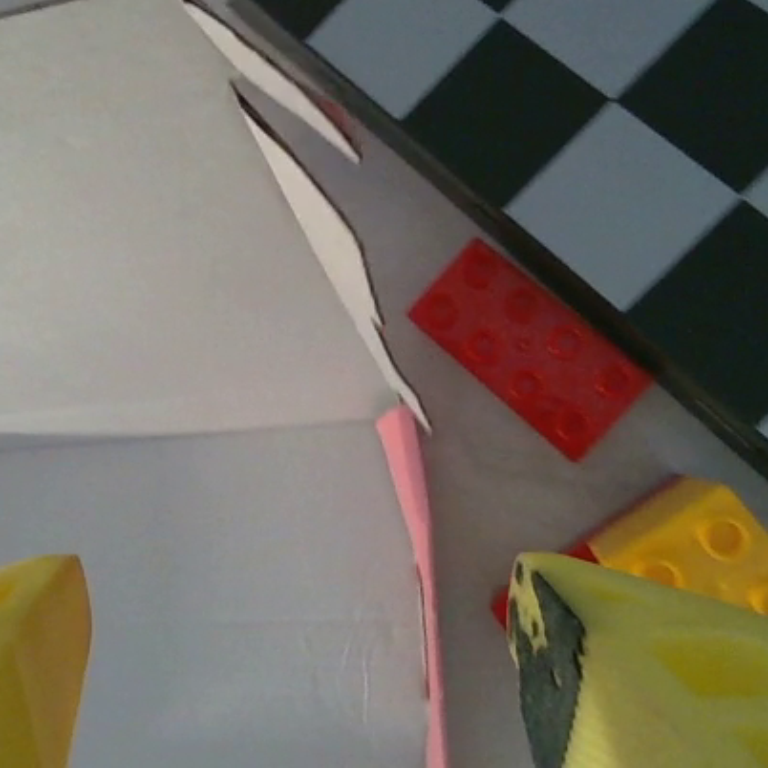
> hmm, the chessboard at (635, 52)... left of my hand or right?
Right.
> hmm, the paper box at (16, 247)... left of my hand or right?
Left.
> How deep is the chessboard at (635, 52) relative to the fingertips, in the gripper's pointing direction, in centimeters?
About 13.8 centimeters.
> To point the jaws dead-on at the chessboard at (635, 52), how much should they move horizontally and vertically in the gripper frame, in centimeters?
Right 9.0 centimeters / up 4.7 centimeters.
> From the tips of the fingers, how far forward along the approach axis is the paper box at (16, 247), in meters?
About 0.076 meters.
